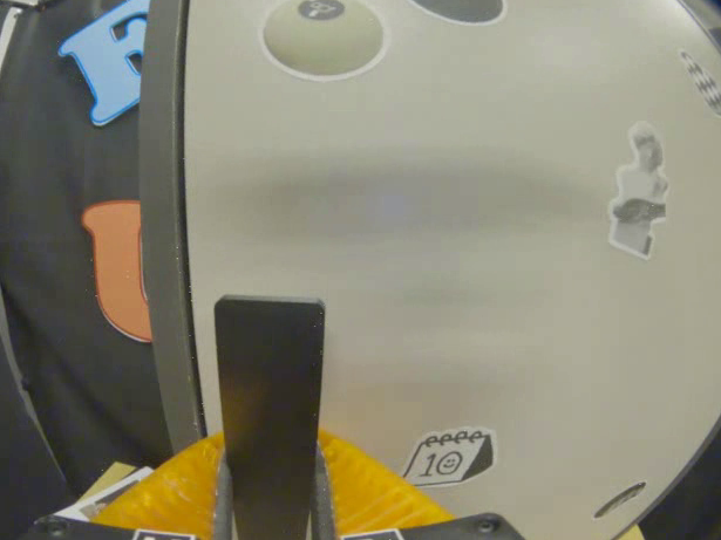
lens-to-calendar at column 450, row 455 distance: 5.6 in
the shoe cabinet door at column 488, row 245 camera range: 4.9 in
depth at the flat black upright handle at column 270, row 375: 3.9 in
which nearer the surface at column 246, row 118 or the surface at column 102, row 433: the surface at column 246, row 118
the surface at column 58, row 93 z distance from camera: 21.0 in
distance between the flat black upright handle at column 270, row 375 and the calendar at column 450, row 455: 3.7 in
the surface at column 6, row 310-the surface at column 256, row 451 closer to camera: the surface at column 256, row 451
